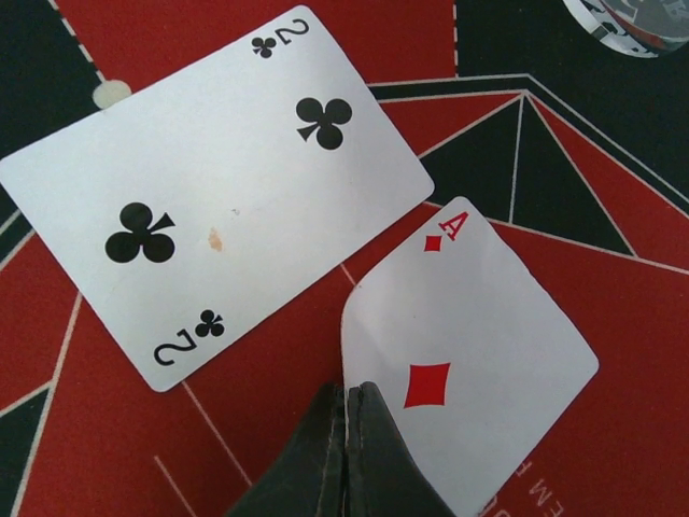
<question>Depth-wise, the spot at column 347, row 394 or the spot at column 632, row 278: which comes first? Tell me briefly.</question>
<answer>Should be the spot at column 347, row 394.</answer>
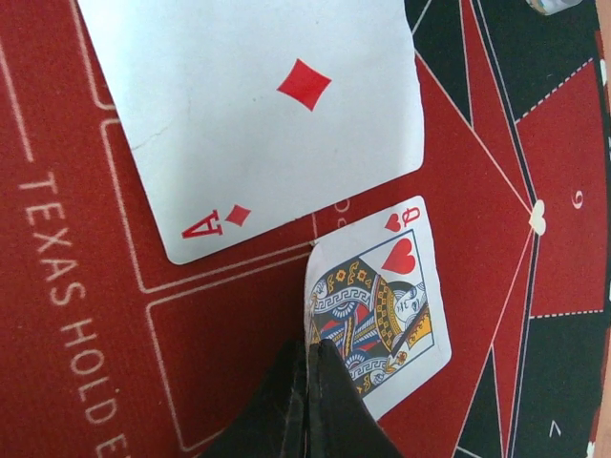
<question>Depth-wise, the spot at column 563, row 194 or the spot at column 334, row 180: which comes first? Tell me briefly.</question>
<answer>Should be the spot at column 334, row 180.</answer>
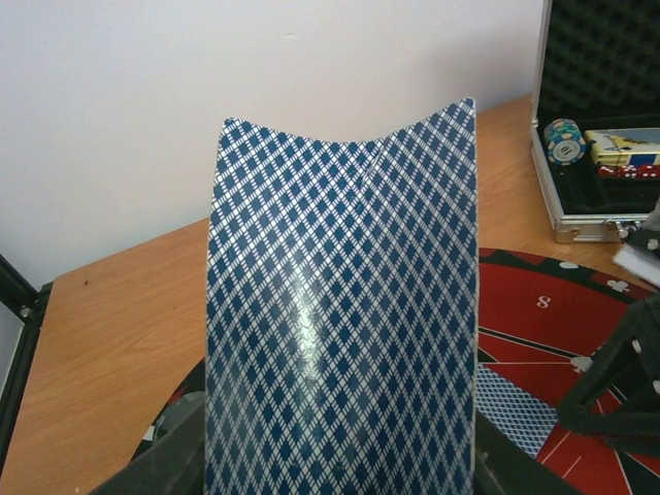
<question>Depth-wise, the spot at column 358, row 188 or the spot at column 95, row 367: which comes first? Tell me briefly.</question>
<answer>Should be the spot at column 358, row 188.</answer>
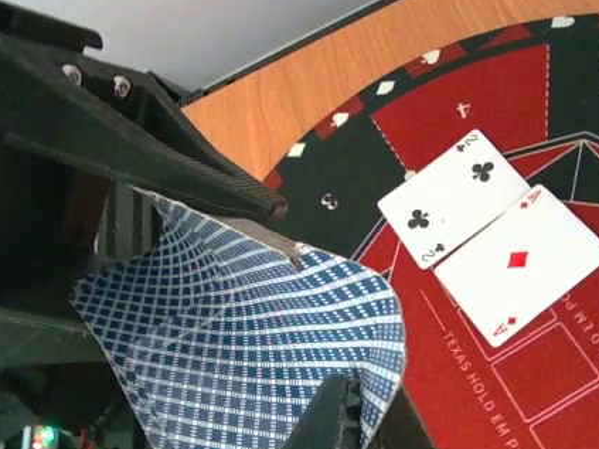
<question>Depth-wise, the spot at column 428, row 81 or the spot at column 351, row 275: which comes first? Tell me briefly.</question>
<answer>Should be the spot at column 351, row 275.</answer>
